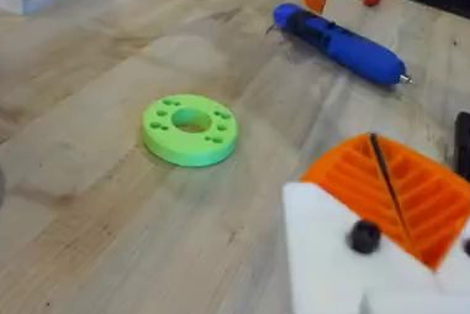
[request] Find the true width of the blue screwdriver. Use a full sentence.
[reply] Measured across, the blue screwdriver comes to 4.1 cm.
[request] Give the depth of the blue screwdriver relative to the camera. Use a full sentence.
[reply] The photo places the blue screwdriver at a depth of 57.5 cm.
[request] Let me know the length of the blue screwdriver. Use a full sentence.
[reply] Physically, the blue screwdriver is about 21.4 cm in length.
